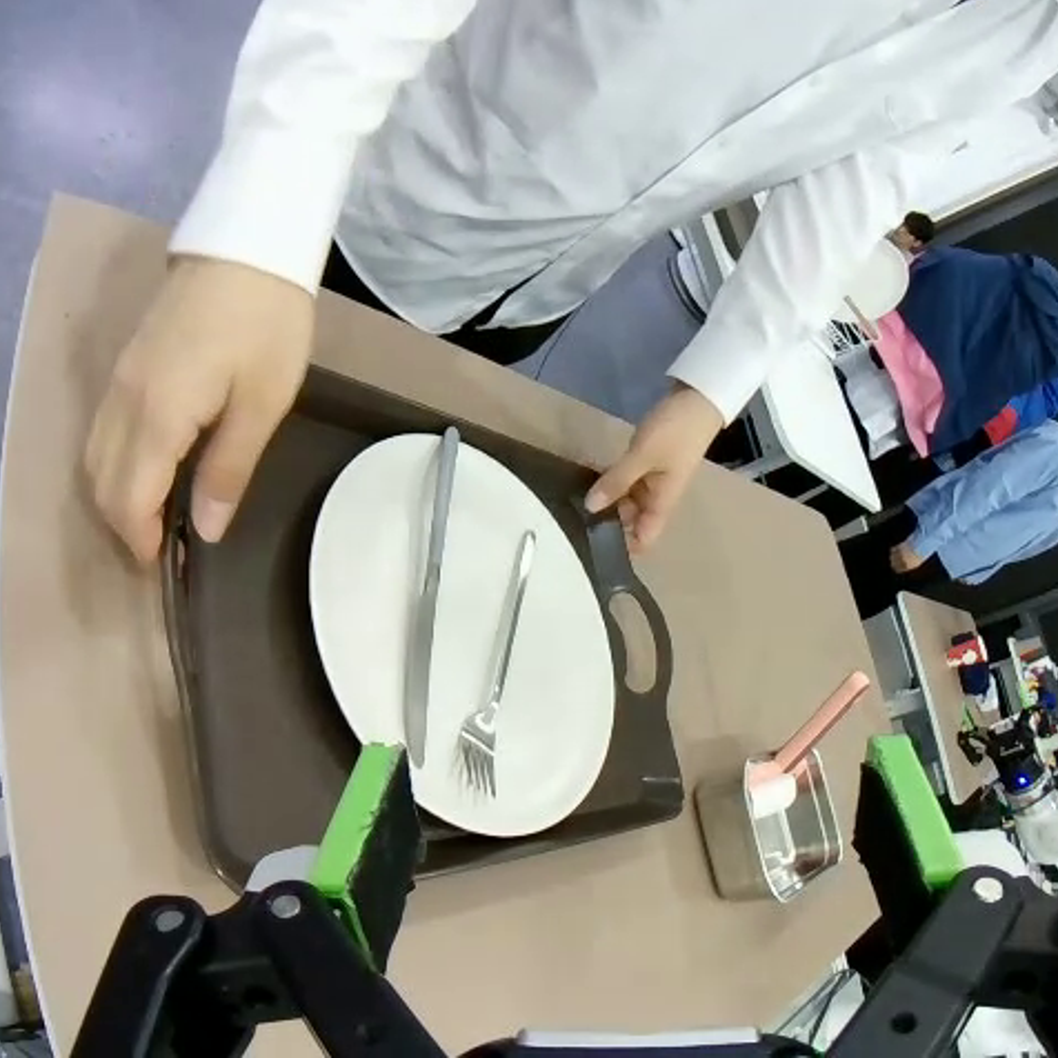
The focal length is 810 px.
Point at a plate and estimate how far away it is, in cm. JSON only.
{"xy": [565, 661], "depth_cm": 55.3}
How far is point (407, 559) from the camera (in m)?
0.465
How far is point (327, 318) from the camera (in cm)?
50.5
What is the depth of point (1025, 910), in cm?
9.3
